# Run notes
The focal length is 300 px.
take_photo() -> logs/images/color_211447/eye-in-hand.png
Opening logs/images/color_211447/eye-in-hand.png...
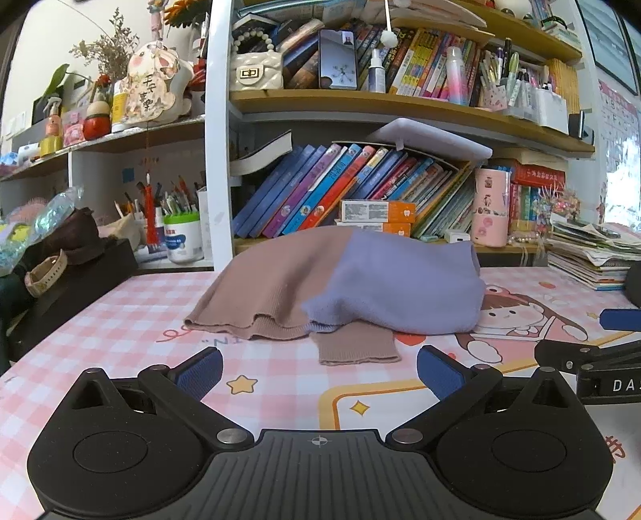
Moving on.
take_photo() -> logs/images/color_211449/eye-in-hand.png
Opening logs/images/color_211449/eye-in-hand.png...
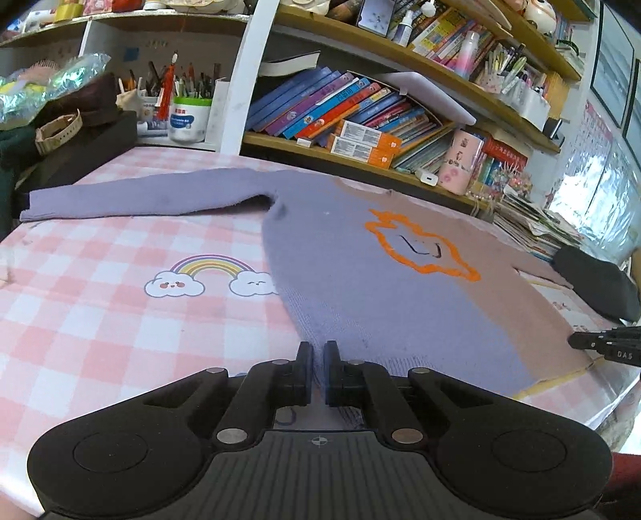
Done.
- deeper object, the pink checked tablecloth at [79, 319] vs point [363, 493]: the pink checked tablecloth at [79, 319]
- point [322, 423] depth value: 0.131 meters
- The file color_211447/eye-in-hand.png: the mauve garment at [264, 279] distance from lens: 0.359 meters
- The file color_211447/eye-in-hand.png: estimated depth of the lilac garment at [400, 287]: 0.359 meters
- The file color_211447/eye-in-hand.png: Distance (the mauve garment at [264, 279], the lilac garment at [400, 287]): 0.167 meters
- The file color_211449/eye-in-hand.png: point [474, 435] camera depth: 0.056 meters
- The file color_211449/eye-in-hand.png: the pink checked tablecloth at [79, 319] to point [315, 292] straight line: 0.165 meters
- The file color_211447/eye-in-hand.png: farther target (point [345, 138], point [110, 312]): point [345, 138]
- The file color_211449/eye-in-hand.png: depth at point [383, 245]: 0.330 meters
